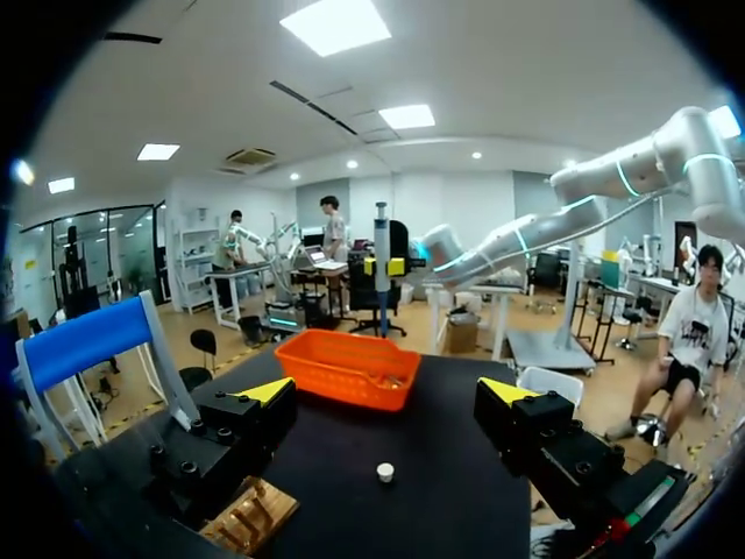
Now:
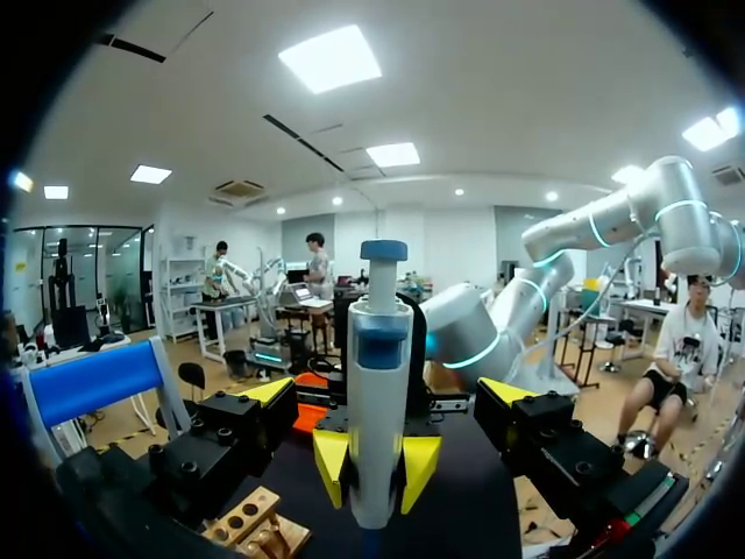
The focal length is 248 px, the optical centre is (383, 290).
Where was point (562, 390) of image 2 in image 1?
[578, 363]
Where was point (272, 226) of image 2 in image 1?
[287, 193]
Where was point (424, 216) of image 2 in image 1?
[441, 179]
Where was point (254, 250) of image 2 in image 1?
[268, 216]
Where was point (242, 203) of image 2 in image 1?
[254, 171]
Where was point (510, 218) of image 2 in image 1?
[529, 183]
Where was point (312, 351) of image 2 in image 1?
[327, 314]
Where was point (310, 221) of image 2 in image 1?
[324, 186]
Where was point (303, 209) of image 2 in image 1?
[317, 174]
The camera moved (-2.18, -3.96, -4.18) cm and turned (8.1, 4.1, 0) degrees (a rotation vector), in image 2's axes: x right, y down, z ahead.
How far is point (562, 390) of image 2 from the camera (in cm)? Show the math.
Same point in image 1: (578, 363)
Lens distortion: too large to triangulate
Estimated depth ≈ 161.7 cm
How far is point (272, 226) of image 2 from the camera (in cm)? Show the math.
Same point in image 1: (287, 193)
Lens distortion: too large to triangulate
Estimated depth ≈ 599.1 cm
